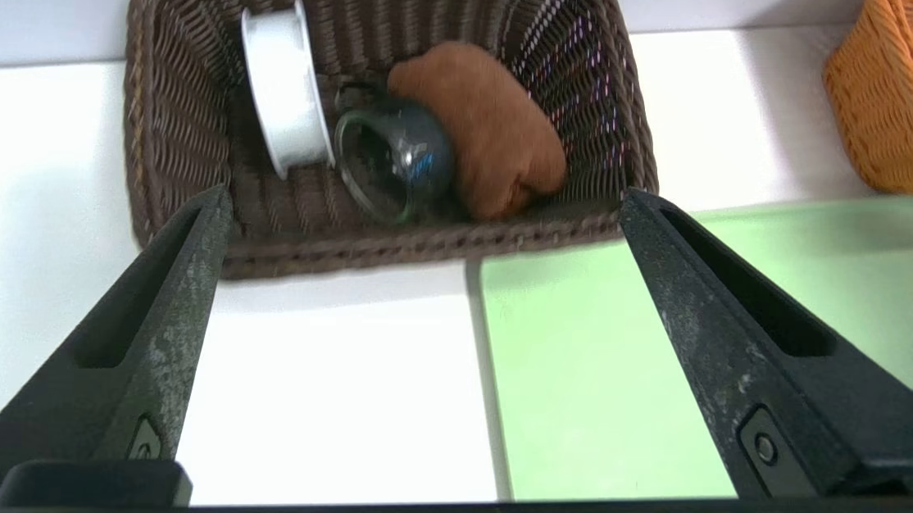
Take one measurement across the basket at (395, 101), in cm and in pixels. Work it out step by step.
Physical size ≈ 30.4 cm
Edge pixels: (125, 127), (636, 78)
Size in pixels = sqrt((636 - 125)^2 + (127 - 78)^2) = 513 px
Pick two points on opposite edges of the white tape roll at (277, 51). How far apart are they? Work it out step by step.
Physical size ≈ 9.5 cm
Edge pixels: (270, 13), (300, 164)
Size in pixels = sqrt((300 - 270)^2 + (164 - 13)^2) = 154 px
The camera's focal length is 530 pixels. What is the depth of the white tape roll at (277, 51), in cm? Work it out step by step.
Distance = focal length * physical size / size in pixels = 530 * 9.5 / 154 = 32.7 cm
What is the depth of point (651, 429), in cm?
36.2
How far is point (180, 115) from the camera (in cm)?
33.1
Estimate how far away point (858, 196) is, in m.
0.42
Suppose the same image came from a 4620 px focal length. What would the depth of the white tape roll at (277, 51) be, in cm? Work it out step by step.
Distance = focal length * physical size / size in pixels = 4620 * 9.5 / 154 = 285.0 cm
